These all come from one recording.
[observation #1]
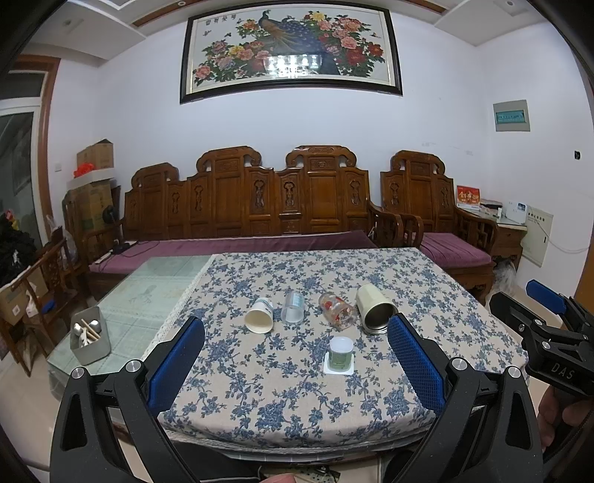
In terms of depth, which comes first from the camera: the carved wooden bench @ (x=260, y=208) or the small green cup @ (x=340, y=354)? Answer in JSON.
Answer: {"value": "small green cup"}
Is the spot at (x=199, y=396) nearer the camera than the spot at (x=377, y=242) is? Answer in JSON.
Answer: {"value": true}
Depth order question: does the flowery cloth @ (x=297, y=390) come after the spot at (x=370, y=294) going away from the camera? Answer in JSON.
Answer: {"value": false}
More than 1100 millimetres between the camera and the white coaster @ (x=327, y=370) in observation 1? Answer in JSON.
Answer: {"value": false}
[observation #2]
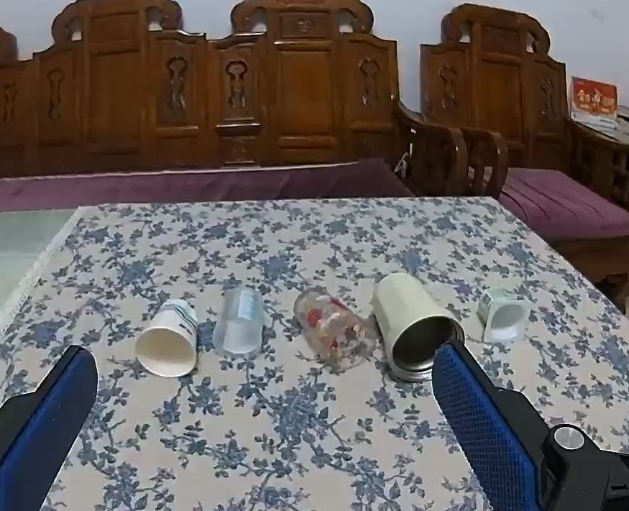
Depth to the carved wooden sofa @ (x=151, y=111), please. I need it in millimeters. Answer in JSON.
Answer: {"value_mm": 1478}
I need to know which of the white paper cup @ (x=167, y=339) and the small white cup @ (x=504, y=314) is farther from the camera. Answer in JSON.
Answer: {"value": "small white cup"}
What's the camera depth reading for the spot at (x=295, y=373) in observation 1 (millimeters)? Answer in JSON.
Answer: {"value_mm": 422}
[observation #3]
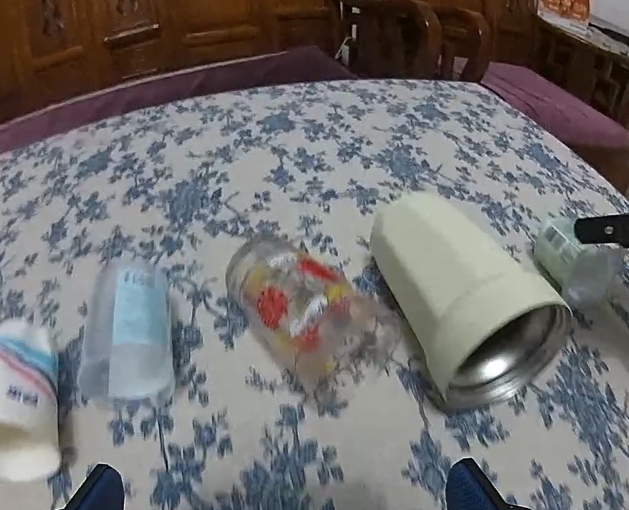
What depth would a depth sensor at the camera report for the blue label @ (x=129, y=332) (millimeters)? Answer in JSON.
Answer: {"value_mm": 216}
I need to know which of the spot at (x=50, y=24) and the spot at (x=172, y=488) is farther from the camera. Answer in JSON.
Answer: {"value": "spot at (x=50, y=24)"}
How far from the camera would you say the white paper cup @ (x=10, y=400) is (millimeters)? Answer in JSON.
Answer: {"value_mm": 175}
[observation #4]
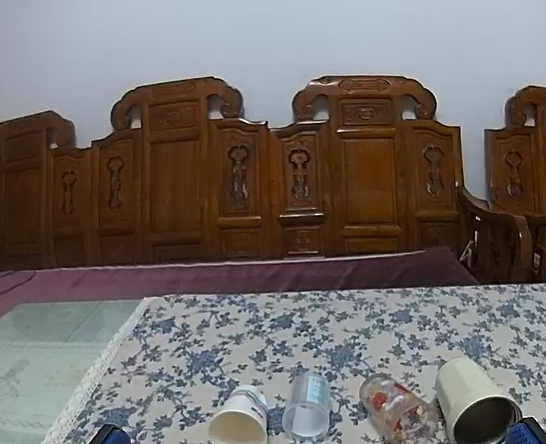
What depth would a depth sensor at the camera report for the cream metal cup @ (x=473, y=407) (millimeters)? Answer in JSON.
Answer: {"value_mm": 482}
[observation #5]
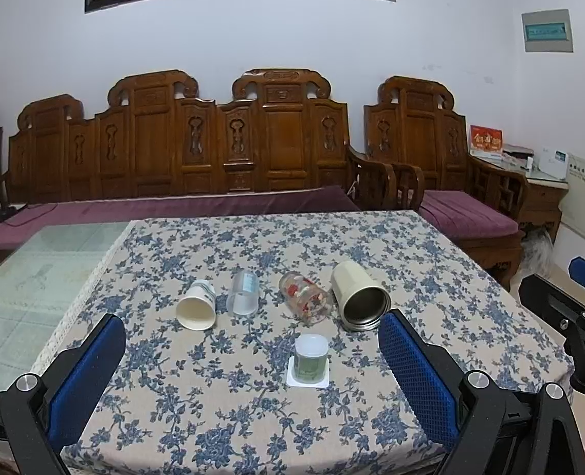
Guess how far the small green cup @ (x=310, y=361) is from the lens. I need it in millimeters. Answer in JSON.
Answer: {"value_mm": 411}
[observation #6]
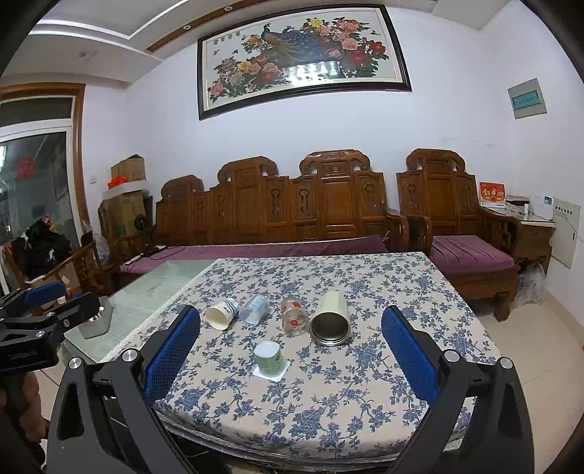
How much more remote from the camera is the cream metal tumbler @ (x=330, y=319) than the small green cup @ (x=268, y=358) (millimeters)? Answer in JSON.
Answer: {"value_mm": 107}
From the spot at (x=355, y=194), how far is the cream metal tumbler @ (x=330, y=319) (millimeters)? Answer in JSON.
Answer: {"value_mm": 1258}
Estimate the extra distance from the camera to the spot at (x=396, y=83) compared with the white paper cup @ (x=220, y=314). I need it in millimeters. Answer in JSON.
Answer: {"value_mm": 707}
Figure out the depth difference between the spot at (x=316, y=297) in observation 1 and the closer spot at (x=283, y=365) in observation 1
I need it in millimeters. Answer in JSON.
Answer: {"value_mm": 249}
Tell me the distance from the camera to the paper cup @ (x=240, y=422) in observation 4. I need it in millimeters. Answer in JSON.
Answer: {"value_mm": 506}
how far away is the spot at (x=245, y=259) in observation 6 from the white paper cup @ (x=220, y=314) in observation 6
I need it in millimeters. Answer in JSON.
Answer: {"value_mm": 537}
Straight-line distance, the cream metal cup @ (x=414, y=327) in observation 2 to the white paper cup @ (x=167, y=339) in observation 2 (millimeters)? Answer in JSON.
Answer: {"value_mm": 285}
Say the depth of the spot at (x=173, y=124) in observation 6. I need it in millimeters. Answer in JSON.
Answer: {"value_mm": 1781}
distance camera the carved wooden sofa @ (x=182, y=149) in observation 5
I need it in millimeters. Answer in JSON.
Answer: {"value_mm": 1554}
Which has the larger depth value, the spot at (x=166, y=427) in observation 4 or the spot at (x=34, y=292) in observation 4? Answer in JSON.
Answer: {"value": "spot at (x=34, y=292) in observation 4"}
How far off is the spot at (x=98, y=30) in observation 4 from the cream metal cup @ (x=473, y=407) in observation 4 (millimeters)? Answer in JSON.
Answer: {"value_mm": 1870}
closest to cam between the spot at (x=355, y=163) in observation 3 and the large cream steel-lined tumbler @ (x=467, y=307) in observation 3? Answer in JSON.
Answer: {"value": "large cream steel-lined tumbler @ (x=467, y=307) in observation 3"}
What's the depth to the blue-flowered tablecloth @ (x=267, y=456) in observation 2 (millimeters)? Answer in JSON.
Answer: {"value_mm": 398}
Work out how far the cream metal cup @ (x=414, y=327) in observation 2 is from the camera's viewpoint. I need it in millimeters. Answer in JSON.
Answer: {"value_mm": 512}
